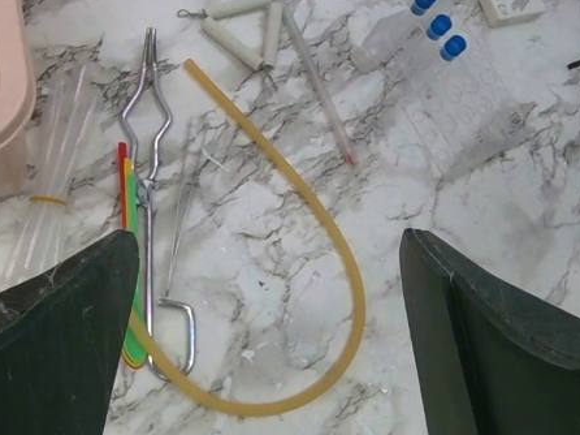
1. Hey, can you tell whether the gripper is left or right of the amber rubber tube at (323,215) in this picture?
left
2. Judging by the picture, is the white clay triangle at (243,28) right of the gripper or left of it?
left
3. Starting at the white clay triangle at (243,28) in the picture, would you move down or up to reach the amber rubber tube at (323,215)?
down
